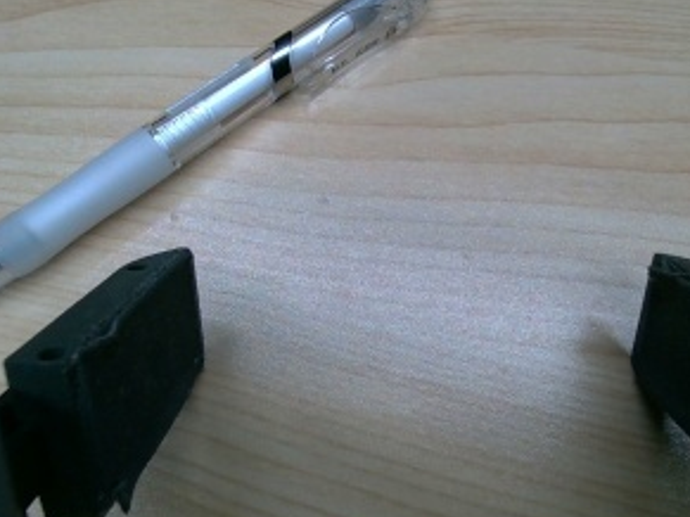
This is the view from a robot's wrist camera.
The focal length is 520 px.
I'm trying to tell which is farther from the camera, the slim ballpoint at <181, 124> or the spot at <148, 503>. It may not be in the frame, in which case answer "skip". The slim ballpoint at <181, 124>.
